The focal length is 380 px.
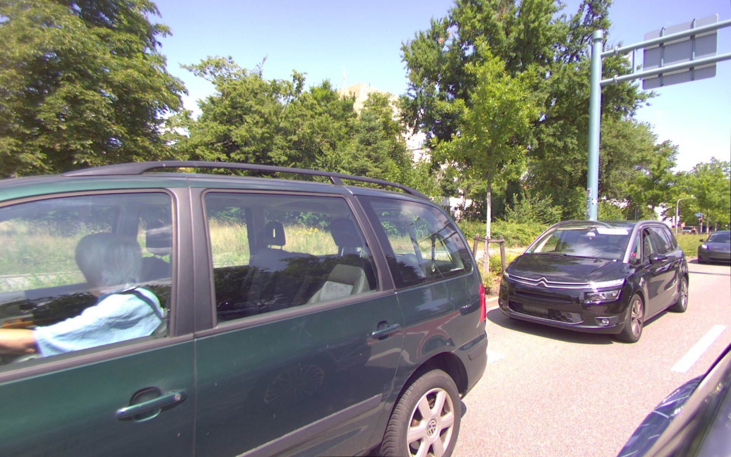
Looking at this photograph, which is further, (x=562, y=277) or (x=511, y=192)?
(x=511, y=192)

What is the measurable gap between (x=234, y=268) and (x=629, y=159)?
43.5 m

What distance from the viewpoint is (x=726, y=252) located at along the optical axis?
15196mm

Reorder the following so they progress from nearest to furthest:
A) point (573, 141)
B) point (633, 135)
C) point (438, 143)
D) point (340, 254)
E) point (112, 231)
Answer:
point (112, 231) → point (340, 254) → point (438, 143) → point (573, 141) → point (633, 135)

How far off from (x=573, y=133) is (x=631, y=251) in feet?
65.1

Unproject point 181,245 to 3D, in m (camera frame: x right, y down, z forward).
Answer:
(-1.02, 0.12, 2.14)

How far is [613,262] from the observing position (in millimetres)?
5183

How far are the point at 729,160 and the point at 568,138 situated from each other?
195ft

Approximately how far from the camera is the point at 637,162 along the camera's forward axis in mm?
35592

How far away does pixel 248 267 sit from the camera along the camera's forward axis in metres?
3.17

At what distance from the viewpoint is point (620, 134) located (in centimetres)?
3397

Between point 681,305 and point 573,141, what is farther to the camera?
point 573,141

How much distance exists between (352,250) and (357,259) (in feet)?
0.42

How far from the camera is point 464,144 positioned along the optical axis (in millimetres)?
8709

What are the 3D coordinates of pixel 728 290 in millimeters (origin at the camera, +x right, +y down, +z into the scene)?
(8718, 1514, 8953)

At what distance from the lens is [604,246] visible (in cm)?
759

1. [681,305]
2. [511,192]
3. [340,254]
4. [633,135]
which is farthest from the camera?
[633,135]

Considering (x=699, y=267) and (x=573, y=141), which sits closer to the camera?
(x=699, y=267)

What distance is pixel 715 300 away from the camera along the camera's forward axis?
7731mm

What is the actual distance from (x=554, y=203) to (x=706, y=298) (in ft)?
65.2

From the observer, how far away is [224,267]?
117 inches

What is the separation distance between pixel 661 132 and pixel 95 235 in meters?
59.9

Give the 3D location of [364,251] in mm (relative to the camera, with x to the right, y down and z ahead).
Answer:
(43, 262, 3798)
